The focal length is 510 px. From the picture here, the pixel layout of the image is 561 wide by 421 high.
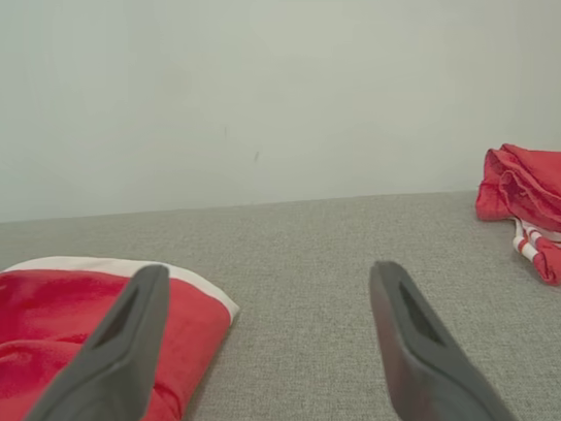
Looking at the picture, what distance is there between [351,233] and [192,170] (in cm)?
32.3

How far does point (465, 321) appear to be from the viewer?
27.6 cm

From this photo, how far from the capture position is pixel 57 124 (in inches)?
25.98

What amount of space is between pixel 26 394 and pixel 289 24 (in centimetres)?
49.3

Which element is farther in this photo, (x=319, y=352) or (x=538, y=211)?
(x=538, y=211)

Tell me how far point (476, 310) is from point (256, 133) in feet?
1.347

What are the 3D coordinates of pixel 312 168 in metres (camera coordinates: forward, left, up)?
(0.647, -0.041, 0.052)

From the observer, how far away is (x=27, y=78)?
644 millimetres

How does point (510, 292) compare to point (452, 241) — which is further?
point (452, 241)

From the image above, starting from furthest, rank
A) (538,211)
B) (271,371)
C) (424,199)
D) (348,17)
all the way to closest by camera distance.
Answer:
(348,17) → (424,199) → (538,211) → (271,371)

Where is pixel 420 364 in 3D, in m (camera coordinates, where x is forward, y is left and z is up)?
(0.081, -0.023, -0.025)

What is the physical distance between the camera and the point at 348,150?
24.98 inches

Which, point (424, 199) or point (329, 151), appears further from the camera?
point (329, 151)

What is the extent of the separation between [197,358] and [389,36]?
46.1 centimetres

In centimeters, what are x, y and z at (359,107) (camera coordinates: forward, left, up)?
(61.5, -9.4, 12.1)

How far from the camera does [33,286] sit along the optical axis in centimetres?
26.4

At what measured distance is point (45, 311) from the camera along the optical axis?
260 mm

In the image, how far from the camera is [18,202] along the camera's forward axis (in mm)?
704

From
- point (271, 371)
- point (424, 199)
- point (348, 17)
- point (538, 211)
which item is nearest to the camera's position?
point (271, 371)

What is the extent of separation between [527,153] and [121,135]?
47.1 cm

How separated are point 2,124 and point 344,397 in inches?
24.16

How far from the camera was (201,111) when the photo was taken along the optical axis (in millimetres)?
637

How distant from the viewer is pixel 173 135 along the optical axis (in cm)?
65.1
